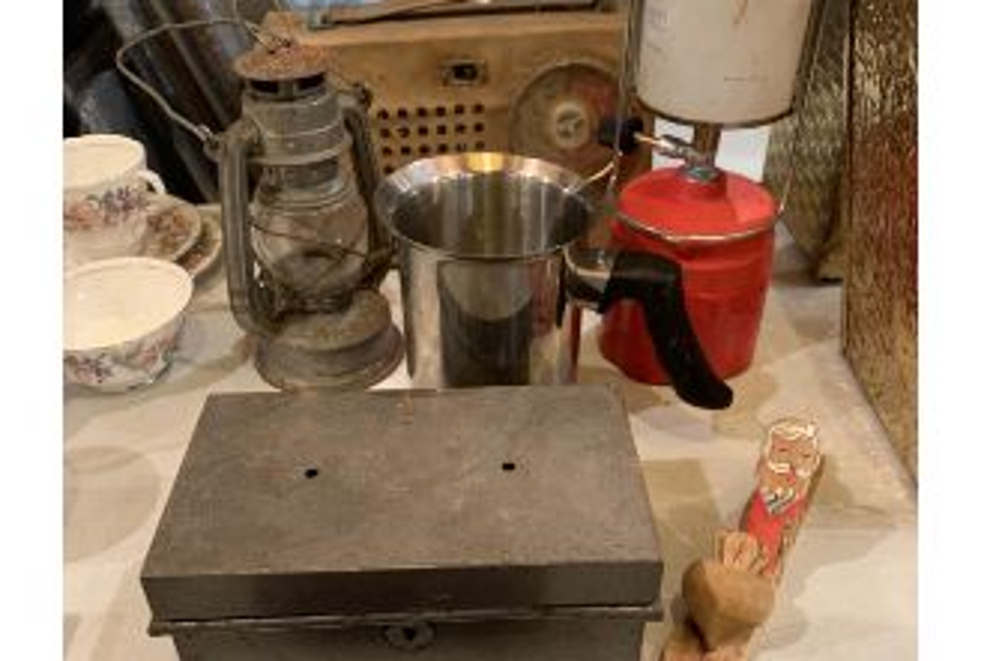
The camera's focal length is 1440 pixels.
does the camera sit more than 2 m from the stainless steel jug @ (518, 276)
No
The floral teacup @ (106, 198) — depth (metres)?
0.94
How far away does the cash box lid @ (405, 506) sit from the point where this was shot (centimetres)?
68
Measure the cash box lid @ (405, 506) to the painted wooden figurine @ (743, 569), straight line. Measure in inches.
7
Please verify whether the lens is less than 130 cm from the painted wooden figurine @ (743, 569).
Yes
